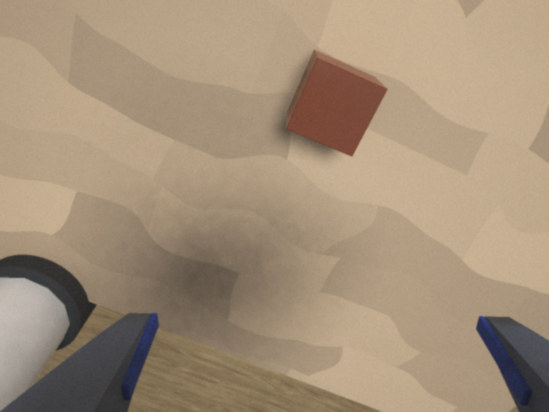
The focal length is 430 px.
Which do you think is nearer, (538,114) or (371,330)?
(538,114)

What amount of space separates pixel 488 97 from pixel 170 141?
0.708 feet

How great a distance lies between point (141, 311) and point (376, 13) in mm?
294

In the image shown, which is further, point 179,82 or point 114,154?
point 114,154

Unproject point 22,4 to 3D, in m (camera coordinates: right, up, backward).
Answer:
(-0.157, 0.125, -0.266)

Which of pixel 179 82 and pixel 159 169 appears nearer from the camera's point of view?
pixel 179 82

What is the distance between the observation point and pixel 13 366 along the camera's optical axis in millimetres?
282

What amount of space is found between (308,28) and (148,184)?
157 millimetres

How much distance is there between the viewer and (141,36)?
271mm

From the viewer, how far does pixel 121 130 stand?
29.9cm

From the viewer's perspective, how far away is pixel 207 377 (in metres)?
1.588

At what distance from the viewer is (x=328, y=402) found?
1618 mm

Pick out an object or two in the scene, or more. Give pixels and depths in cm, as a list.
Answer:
- block (334,103): 24.2 cm

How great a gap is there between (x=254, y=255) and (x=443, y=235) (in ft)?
0.479

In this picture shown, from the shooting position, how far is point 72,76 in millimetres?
284

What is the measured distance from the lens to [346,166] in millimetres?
304

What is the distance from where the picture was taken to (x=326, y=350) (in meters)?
0.380

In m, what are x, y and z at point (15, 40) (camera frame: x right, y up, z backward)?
(-0.168, 0.107, -0.276)
